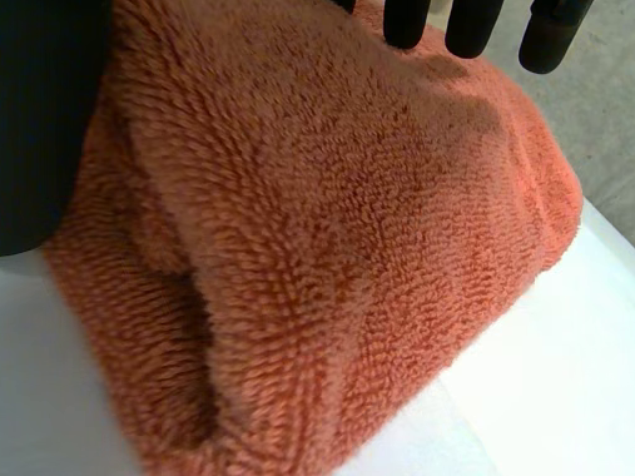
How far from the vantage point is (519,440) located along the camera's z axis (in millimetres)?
168

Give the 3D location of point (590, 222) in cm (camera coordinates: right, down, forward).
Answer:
(28.6, -1.7, 51.4)

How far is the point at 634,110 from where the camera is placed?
1.905ft

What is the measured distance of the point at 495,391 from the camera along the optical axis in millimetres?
177

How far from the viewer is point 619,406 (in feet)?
0.74

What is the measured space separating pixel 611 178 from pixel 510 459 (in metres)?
0.55

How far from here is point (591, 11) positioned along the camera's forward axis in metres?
0.61

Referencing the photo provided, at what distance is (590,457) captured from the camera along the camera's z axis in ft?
0.60

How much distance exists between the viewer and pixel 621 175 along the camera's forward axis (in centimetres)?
59.2

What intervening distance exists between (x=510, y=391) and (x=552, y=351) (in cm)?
5.6

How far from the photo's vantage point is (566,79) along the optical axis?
63.1cm

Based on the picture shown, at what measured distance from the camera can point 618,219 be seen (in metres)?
0.60

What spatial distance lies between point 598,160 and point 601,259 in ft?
0.86

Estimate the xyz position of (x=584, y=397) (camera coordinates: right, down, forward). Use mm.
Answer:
(113, 68, 212)

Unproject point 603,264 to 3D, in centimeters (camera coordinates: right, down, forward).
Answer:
(22.8, 2.1, 39.3)

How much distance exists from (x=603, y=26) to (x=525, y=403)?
0.60 m
